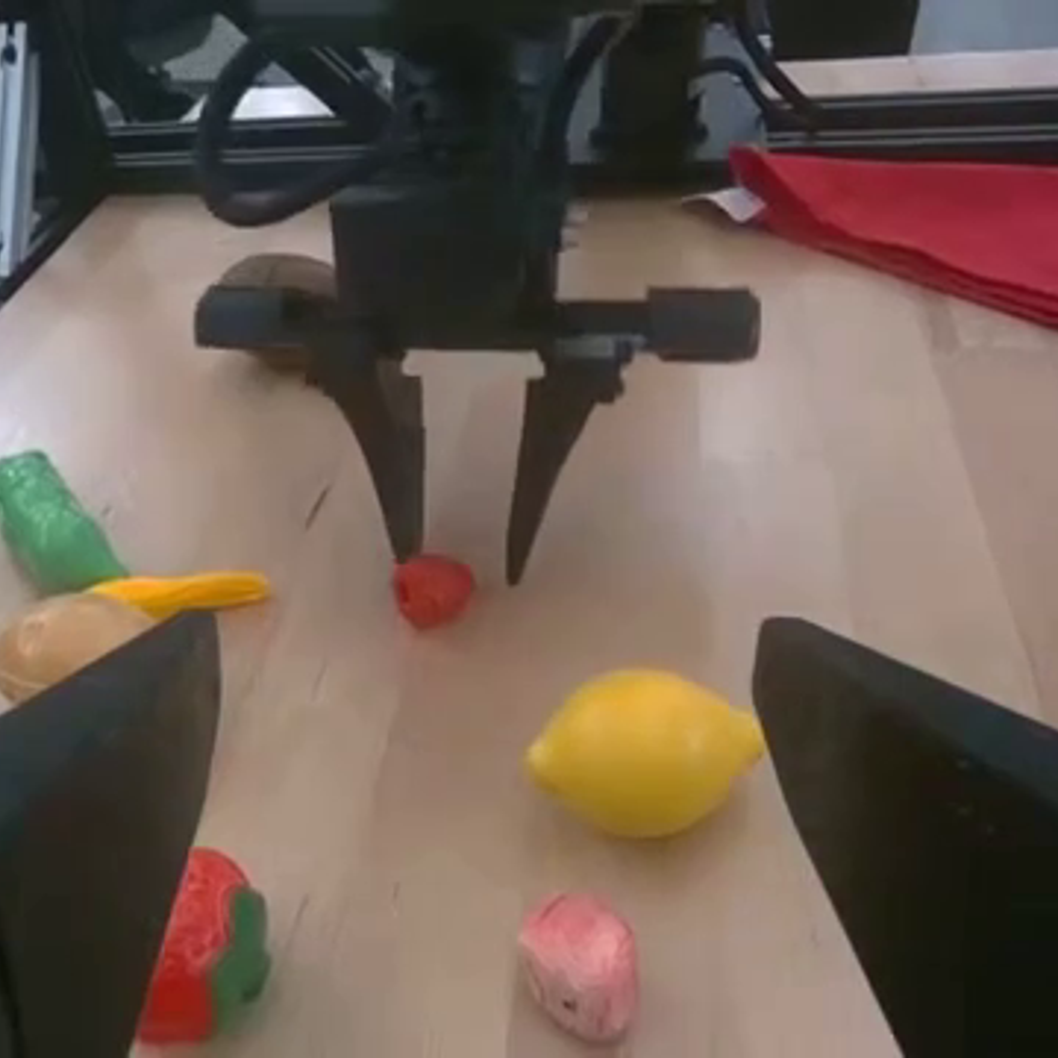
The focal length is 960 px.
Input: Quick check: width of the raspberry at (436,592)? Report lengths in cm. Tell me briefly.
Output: The breadth of the raspberry at (436,592) is about 2.6 centimeters.
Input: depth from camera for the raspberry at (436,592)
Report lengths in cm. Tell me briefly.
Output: From where the picture was taken, the raspberry at (436,592) is about 31.8 centimeters away.
